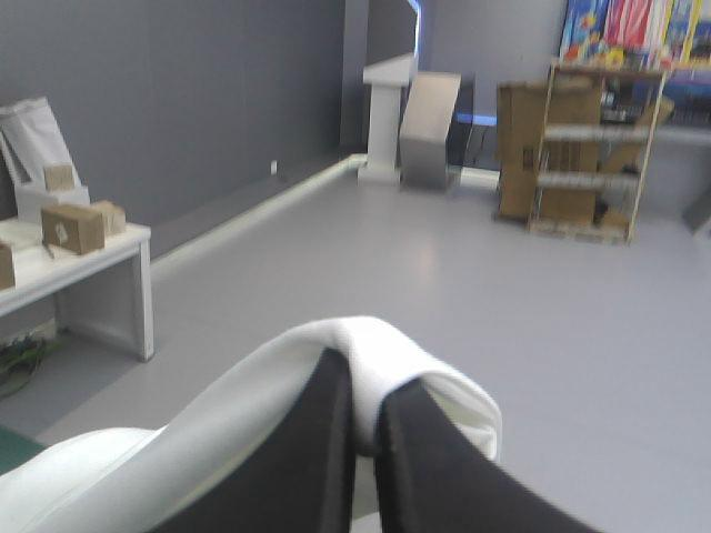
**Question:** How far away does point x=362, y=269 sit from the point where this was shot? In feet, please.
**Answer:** 12.4

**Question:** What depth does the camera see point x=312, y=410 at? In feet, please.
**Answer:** 0.3

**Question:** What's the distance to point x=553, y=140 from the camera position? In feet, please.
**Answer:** 15.1

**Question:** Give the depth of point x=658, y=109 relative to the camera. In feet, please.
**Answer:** 14.0

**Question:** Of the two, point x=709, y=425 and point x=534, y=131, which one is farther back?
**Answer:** point x=534, y=131

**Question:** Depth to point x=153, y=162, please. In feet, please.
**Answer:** 12.0

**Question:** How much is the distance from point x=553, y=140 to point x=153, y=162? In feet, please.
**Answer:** 10.3

